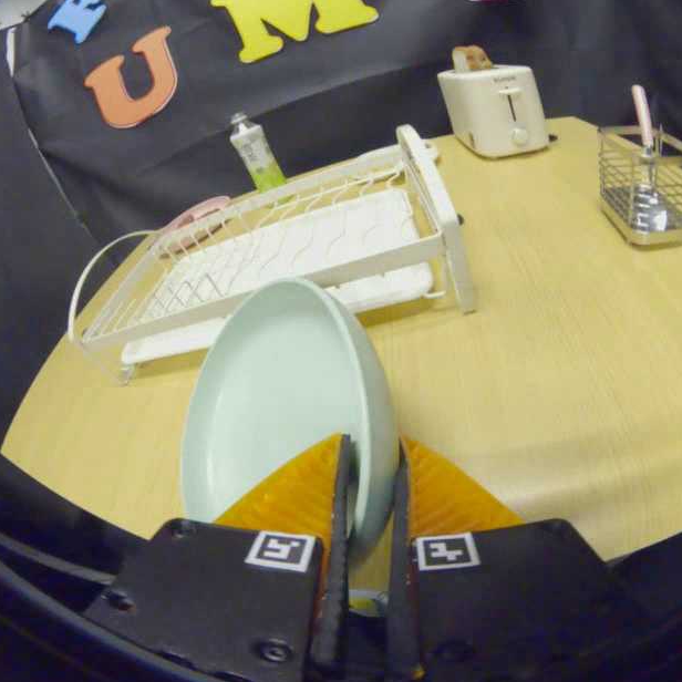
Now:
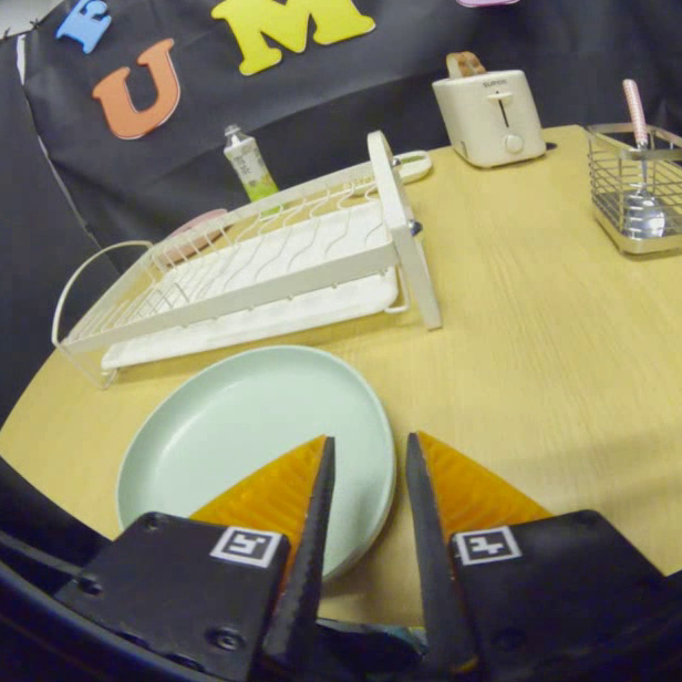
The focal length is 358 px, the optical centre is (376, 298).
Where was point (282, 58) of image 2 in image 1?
[283, 46]
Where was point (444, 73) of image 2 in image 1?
[448, 65]
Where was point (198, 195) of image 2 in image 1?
[197, 182]
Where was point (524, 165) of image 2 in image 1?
[529, 156]
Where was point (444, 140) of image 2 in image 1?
[446, 129]
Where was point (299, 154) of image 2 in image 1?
[300, 141]
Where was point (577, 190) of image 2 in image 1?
[583, 183]
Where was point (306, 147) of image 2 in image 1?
[307, 134]
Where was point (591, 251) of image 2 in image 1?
[601, 241]
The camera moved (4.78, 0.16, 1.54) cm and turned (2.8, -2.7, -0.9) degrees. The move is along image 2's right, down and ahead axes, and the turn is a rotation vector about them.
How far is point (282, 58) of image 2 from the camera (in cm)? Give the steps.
Same point in image 1: (283, 46)
Lens distortion: too large to triangulate
Estimated depth ≈ 66.5 cm
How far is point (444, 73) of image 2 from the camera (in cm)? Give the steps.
Same point in image 1: (448, 65)
Lens distortion: too large to triangulate
Estimated depth ≈ 67.9 cm
